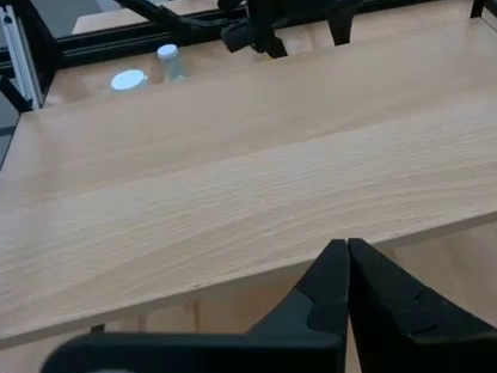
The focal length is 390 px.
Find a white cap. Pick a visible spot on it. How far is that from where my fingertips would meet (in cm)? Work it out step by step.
Where the fingertips would meet: pixel (343, 252), depth: about 10.9 cm
White cap: pixel (129, 79), depth: about 44.0 cm
Ahead = object depth - fingertip depth = 44.0 - 10.9 = 33.1 cm
Right of the fingertips: about -21.3 cm
Down from the fingertips: about -14.1 cm
Distance = sqrt(ahead^2 + right^2 + down^2) = sqrt(33.1^2 + (-21.3)^2 + (-14.1)^2) = 41.8 cm
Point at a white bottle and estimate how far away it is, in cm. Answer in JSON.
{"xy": [169, 55], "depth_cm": 51.8}
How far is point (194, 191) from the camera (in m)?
0.238
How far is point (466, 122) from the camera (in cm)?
25.5
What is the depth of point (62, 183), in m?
0.253
